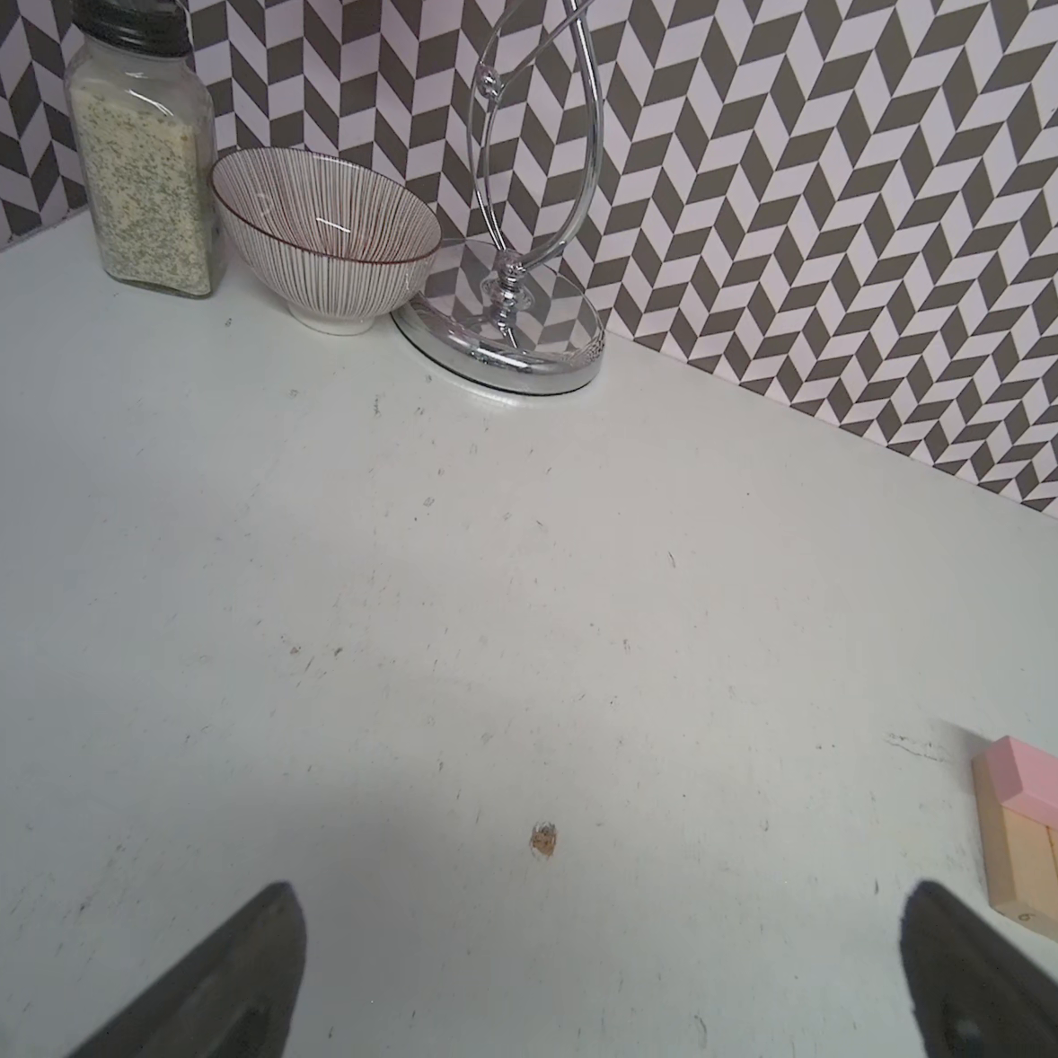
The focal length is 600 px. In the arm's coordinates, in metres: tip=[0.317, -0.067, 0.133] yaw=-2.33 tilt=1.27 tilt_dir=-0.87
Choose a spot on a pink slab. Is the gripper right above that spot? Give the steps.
Pink slab: pixel (1056, 800)
Spot straight below the gripper: (449, 1050)
Gap right in the image ≈ 0.263 m
Gap up in the image ≈ 0.094 m
Image right, in the arm's axes = (cos(yaw), sin(yaw)) = (cos(-2.33), sin(-2.33)) = (-0.688, -0.725)
Image up, in the arm's axes = (-sin(yaw), cos(yaw)) = (0.725, -0.688)
Move = gap right * image right + gap up * image up = 0.263 * (-0.688, -0.725) + 0.094 * (0.725, -0.688) = (-0.113, -0.255) m
New position = tip + move = (0.317, -0.067) + (-0.113, -0.255) = (0.204, -0.322) m
Distance to move = sqrt((-0.113)^2 + (-0.255)^2) = 0.279 m
Lined up (within 0.02 m)? 0.279 >= 0.02, so no
